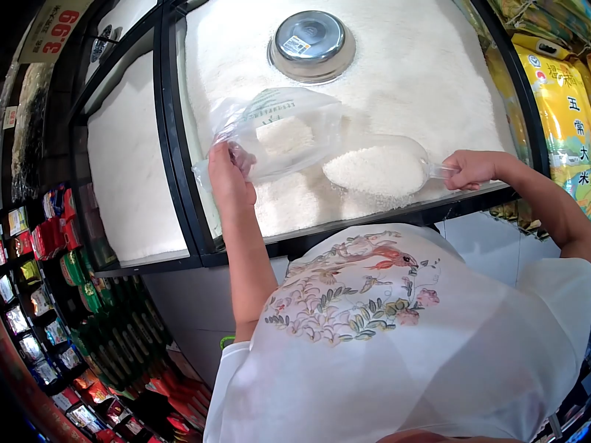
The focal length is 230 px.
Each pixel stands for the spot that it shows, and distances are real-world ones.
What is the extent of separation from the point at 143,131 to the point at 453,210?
3.056ft

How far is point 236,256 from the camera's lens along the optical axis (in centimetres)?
31.9

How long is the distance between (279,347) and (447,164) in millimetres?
354

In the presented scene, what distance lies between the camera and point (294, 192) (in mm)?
499

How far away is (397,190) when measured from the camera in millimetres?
338

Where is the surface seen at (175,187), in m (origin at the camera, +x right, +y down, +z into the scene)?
(-0.268, -0.074, 0.453)

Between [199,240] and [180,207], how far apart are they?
0.08m

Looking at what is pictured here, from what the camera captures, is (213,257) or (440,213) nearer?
(440,213)

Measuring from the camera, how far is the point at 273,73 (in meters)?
0.44

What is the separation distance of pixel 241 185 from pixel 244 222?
0.05 metres

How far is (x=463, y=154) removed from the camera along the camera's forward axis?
0.906ft

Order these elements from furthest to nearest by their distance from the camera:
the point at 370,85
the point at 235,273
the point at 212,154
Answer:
1. the point at 370,85
2. the point at 235,273
3. the point at 212,154

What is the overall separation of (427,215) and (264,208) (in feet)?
1.12

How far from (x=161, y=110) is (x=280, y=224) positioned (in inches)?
15.57

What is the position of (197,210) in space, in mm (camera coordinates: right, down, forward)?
(-217, -23, 470)

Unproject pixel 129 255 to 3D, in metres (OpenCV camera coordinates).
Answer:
(-0.722, 0.149, 0.786)

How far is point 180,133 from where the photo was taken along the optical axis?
437 millimetres

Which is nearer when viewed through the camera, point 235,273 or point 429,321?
point 429,321

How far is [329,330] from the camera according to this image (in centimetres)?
18.4

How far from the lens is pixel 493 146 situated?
354mm

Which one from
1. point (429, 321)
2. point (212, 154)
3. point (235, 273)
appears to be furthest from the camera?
point (235, 273)

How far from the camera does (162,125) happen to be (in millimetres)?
428

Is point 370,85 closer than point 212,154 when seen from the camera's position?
No
